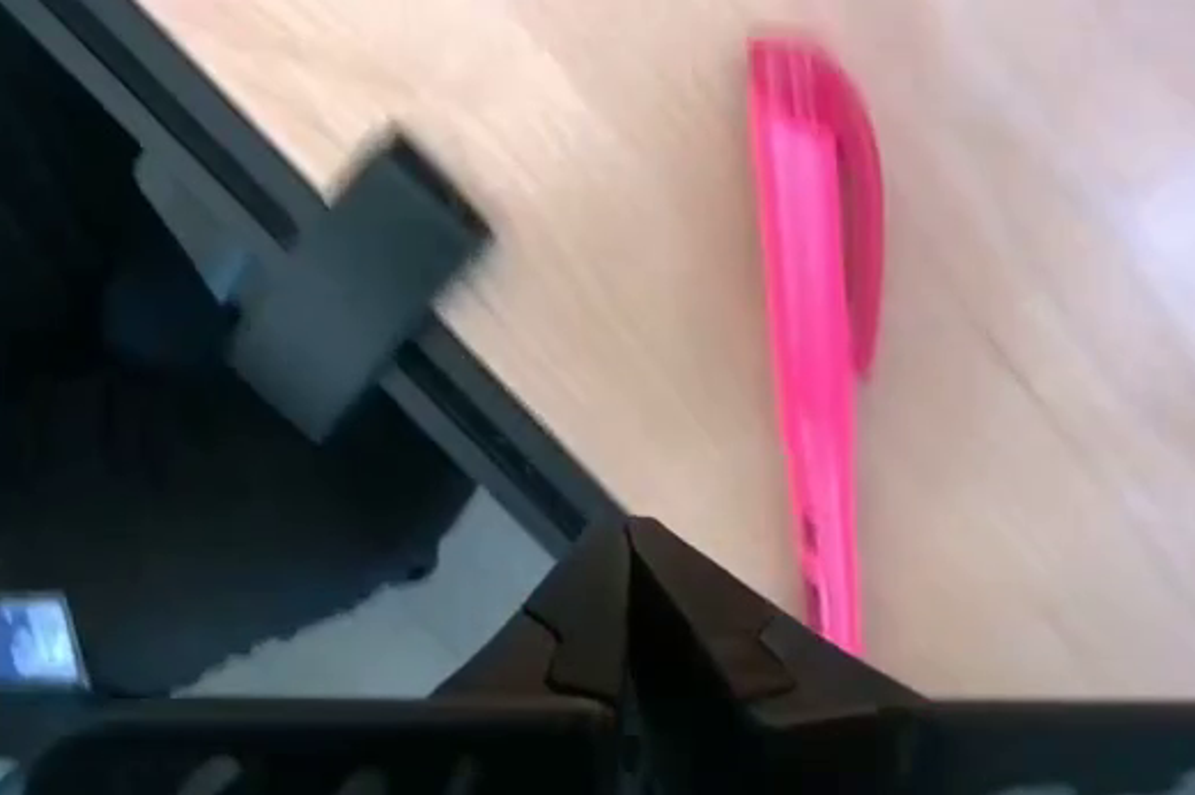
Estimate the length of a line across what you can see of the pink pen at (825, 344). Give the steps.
Physical size ≈ 1.6 cm
Endpoints: (770, 350), (876, 340)
Apparent size = √((876 - 770)² + (350 - 340)²) = 106 px
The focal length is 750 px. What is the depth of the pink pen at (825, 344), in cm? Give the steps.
Depth = focal length · physical size / apparent size = 750 · 1.6 / 106 = 11.3 cm
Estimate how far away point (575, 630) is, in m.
0.070
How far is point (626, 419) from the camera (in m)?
0.129
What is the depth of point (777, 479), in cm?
12.7
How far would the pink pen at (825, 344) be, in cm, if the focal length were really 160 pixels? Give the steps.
Depth = focal length · physical size / apparent size = 160 · 1.6 / 106 = 2.4 cm
